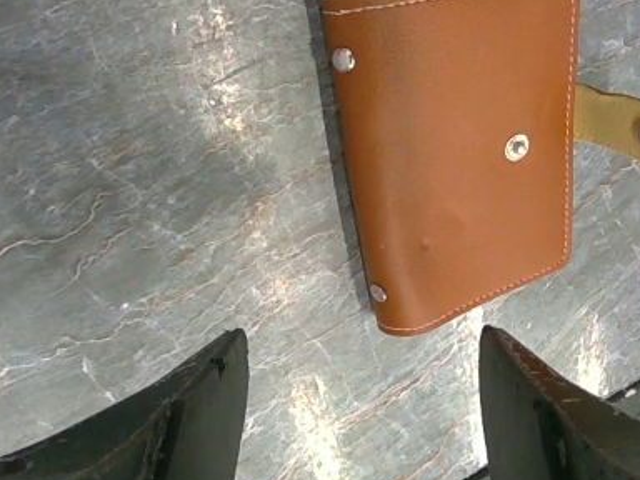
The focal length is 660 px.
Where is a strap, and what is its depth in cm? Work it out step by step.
Position in the image: (624, 124)
Edge pixels: (617, 151), (635, 99)
Apparent size = √((635 - 617)² + (151 - 99)²) = 55 px
Actual size ≈ 1.9 cm
Distance = focal length × actual size / apparent size = 660 × 1.9 / 55 = 22.8 cm
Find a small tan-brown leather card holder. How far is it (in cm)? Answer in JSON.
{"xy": [465, 110], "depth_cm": 19.1}
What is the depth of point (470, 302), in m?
0.217
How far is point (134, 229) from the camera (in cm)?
17.4
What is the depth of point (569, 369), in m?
0.289
